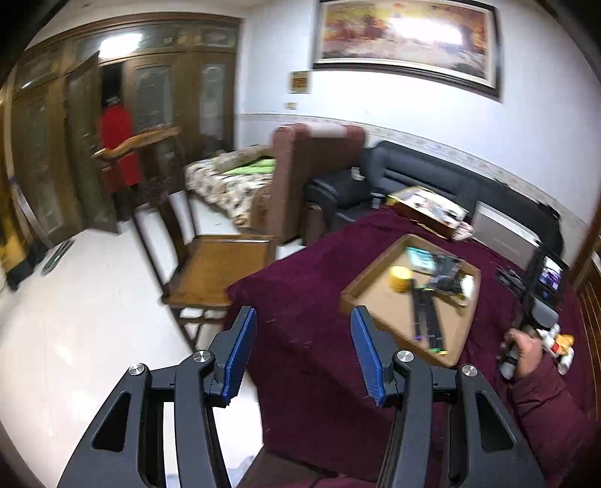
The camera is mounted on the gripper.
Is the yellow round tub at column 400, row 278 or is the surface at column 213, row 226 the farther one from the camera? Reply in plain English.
I think the surface at column 213, row 226.
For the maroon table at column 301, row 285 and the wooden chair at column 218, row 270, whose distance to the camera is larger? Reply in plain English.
The wooden chair is farther.
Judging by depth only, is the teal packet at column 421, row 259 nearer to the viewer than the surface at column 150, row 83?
Yes
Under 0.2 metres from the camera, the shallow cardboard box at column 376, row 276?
No
